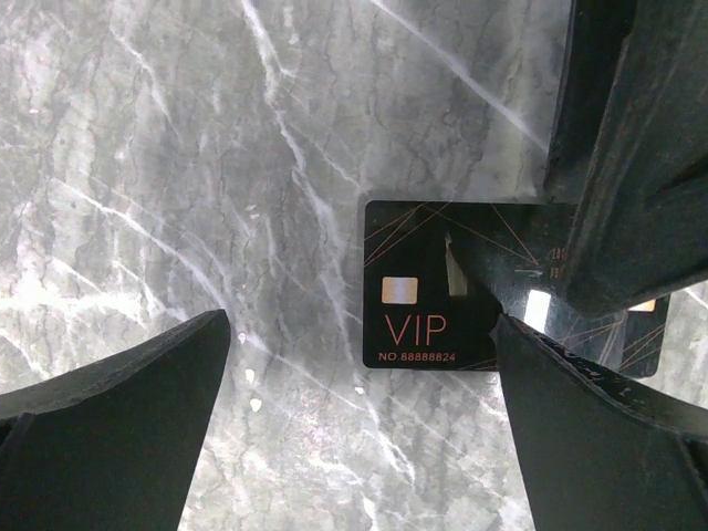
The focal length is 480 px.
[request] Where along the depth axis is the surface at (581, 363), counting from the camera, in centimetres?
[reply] 10.0
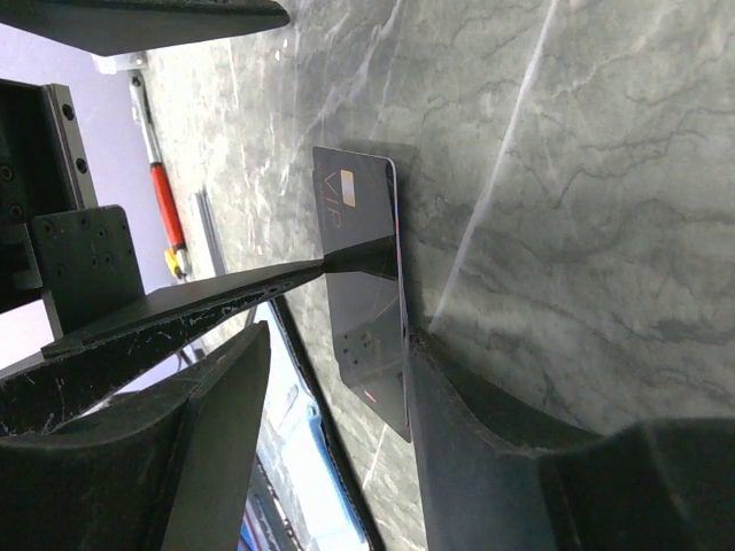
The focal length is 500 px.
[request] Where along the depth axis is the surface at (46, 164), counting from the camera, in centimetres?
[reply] 17.9
